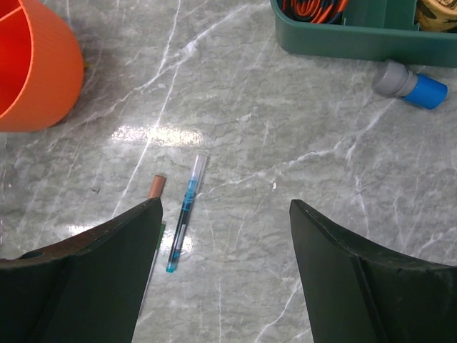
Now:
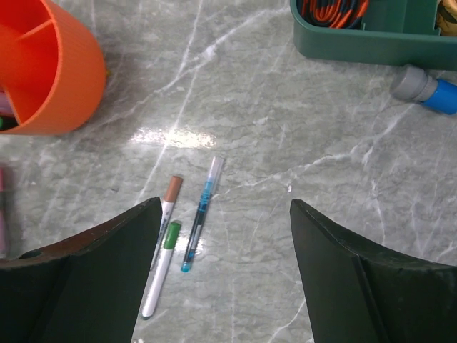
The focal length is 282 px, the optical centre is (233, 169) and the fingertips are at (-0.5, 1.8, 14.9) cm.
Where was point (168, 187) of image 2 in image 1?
[151, 187]
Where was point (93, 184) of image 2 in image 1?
[73, 185]
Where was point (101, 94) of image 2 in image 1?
[78, 92]
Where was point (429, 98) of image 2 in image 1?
[410, 93]
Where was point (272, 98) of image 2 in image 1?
[255, 95]
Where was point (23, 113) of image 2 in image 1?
out of view
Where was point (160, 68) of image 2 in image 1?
[140, 65]
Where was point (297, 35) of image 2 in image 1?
[278, 30]
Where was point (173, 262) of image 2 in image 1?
[158, 263]
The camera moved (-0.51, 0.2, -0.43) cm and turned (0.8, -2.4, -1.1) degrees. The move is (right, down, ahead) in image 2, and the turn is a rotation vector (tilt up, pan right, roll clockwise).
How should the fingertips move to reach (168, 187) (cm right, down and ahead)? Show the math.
Same point in image 1: (151, 187)
Lens distortion: small
Corrected for the turn = (151, 187) rotated by (-0.8, 2.4, 1.1) degrees = (163, 189)
Shift in x = 163 - 168 = -5 px, too small to triangulate
Depth ≈ 33.9 cm
Right of the camera = (x - centre x) × depth / focal length = (168 - 233) × 33.9 / 282 = -7.8 cm
Down from the camera = (y - centre y) × depth / focal length = (187 - 169) × 33.9 / 282 = 2.2 cm
Offset = (right, down, depth) - fingertips = (-7.8, 2.2, 33.9) - (-0.5, 1.8, 14.9) = (-7.3, 0.4, 19.0) cm
Between the fingers? no
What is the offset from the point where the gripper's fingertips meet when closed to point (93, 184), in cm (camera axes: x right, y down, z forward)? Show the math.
Same point in image 1: (73, 185)
Lens distortion: small
Corrected for the turn = (73, 185) rotated by (-0.8, 2.4, 1.1) degrees = (88, 186)
Shift in x = 88 - 93 = -5 px, too small to triangulate
Depth ≈ 35.3 cm
Right of the camera ≈ -17.7 cm
Down from the camera ≈ 1.9 cm
Offset = (right, down, depth) - fingertips = (-17.7, 1.9, 35.3) - (-0.5, 1.8, 14.9) = (-17.2, 0.1, 20.4) cm
Between the fingers? no
